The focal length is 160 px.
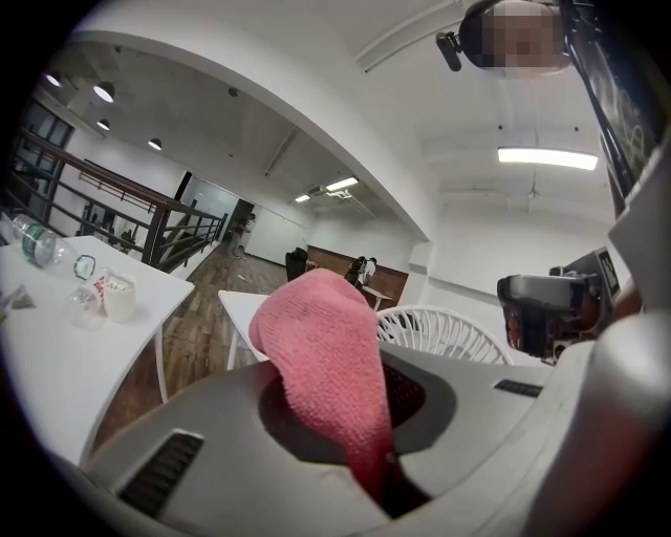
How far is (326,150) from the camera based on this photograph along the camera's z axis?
126.41 inches

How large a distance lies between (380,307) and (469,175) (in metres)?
3.199

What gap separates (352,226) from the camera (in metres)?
5.045

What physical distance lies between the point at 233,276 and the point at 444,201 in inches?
181.60

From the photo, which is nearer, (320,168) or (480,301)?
(480,301)

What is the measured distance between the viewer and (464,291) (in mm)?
2344

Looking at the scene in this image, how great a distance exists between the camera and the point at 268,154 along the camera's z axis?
3980 mm

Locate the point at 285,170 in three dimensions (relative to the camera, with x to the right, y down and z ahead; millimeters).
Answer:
(-2133, -3025, 4638)

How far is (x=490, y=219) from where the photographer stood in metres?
2.202

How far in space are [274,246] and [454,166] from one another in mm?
5666

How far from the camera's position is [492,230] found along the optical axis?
214.5cm

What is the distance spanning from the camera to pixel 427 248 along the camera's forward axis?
9.277 ft

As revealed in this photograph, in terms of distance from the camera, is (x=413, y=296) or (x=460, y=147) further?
(x=413, y=296)

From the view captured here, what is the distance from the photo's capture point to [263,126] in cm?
279.5

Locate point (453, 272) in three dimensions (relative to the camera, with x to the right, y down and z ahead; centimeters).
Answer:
(183.4, 20.4, 249.2)

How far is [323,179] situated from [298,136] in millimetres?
1590

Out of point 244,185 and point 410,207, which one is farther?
point 244,185

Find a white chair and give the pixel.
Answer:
(441, 329)
